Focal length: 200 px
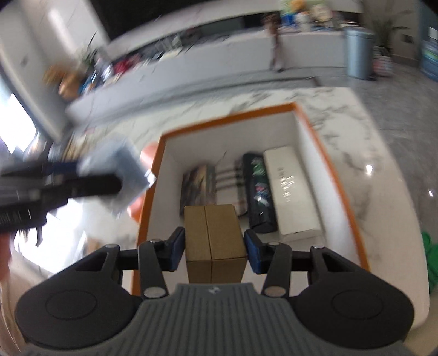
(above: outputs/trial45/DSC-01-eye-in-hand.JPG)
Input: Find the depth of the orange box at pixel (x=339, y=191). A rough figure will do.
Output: The orange box at pixel (x=339, y=191) sits 7in from the camera.
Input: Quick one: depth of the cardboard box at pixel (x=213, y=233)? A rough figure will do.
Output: The cardboard box at pixel (x=213, y=233) lies at roughly 5in from the camera.
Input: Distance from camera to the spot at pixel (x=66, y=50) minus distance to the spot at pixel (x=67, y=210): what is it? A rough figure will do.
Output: With the spot at pixel (x=67, y=210) set to zero depth, the spot at pixel (x=66, y=50) sits at 43in.
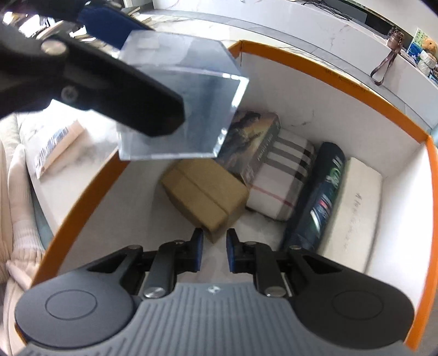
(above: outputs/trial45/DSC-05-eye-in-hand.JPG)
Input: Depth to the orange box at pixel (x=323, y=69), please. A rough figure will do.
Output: The camera is separated from the orange box at pixel (x=323, y=69) by 6in.
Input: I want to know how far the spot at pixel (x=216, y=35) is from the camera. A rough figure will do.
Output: The spot at pixel (x=216, y=35) lies at roughly 16in from the camera.
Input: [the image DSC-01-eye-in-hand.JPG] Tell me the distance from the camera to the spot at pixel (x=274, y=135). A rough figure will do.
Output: The spot at pixel (x=274, y=135) has a depth from the camera of 12in.
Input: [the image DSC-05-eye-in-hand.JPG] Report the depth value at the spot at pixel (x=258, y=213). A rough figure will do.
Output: From where the picture was taken, the spot at pixel (x=258, y=213) is about 8in away.
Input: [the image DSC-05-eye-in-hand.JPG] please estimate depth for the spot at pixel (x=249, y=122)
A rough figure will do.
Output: From where the picture was taken, the spot at pixel (x=249, y=122) is about 8in away.
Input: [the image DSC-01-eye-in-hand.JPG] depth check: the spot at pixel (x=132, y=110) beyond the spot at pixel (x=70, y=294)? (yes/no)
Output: yes
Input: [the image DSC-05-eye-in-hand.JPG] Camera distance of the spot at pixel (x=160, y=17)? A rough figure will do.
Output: The spot at pixel (x=160, y=17) appears at a camera distance of 20in.
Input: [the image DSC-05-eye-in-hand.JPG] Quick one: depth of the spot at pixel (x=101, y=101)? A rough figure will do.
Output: Measured from the camera, the spot at pixel (x=101, y=101) is 2in away.
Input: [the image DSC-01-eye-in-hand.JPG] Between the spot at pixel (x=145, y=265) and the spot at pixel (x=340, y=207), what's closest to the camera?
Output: Of the spot at pixel (x=145, y=265) and the spot at pixel (x=340, y=207), the one in front from the camera's view is the spot at pixel (x=145, y=265).
